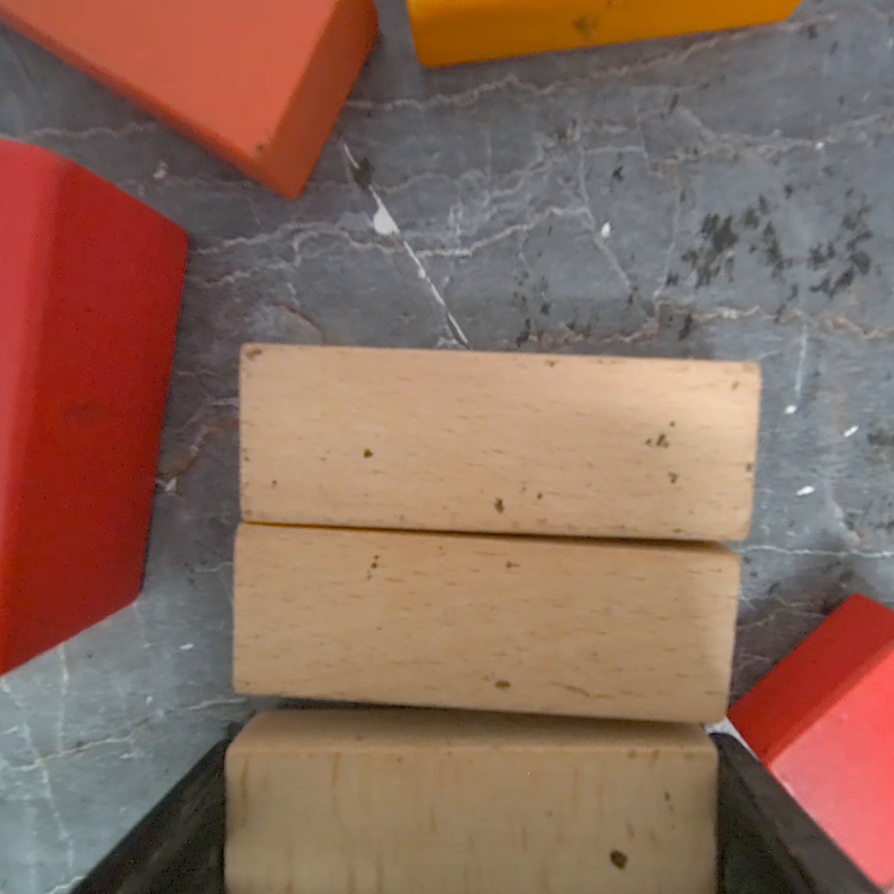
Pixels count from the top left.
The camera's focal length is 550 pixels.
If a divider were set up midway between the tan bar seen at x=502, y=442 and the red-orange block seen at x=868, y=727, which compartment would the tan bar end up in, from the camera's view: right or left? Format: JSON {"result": "left"}
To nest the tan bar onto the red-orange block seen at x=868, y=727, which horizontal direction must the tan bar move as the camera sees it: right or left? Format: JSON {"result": "right"}
